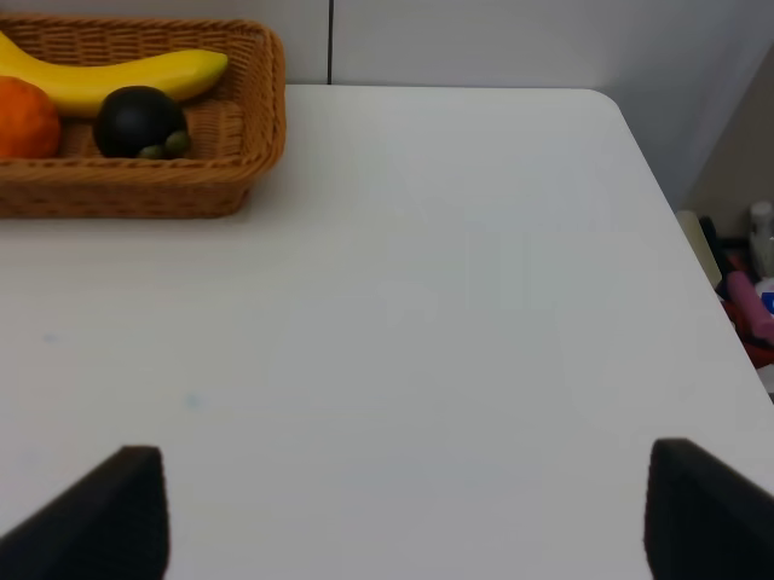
Input: Can you see if the light basket @ (145, 193) is left of the fingertips?
Output: Yes.
Input: Along the viewing direction, how far away is the light basket @ (145, 193)? No need to be exact.
Output: 0.49 metres.
